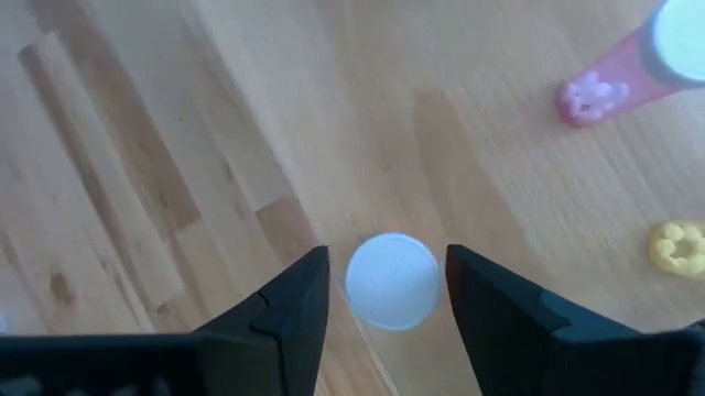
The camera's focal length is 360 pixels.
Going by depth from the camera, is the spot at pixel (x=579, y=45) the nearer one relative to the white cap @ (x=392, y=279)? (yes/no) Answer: no
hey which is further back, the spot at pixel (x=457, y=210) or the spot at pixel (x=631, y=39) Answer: the spot at pixel (x=457, y=210)
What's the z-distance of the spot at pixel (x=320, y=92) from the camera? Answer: 16.3 cm
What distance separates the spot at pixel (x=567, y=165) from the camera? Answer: 15.4 cm
